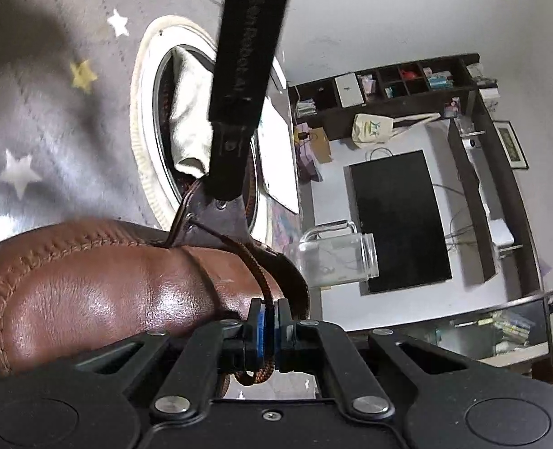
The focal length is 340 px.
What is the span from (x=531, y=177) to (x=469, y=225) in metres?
0.663

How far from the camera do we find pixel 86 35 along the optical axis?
162 millimetres

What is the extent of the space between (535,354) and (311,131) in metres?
2.252

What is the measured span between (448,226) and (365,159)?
86.0cm

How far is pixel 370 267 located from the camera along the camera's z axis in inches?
18.72

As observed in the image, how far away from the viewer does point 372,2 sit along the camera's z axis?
1893mm

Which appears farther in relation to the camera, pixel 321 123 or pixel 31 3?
pixel 321 123

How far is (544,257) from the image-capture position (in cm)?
181.9

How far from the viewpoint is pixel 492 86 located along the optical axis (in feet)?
6.859

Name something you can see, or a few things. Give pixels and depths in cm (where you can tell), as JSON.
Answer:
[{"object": "eyelet", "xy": [191, 222]}, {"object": "brown lace", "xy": [259, 272]}, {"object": "shoe", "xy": [91, 285], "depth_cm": 10.3}]

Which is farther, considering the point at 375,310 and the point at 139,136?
the point at 375,310

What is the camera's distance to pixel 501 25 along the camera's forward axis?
188.1cm

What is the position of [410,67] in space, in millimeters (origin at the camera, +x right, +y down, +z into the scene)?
(1107, -1297, 2416)

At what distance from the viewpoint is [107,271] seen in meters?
0.112

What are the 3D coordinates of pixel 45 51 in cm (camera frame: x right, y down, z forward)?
(-12.4, -9.4, 13.2)

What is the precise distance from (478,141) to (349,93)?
1.112 metres

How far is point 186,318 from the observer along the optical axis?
132 millimetres
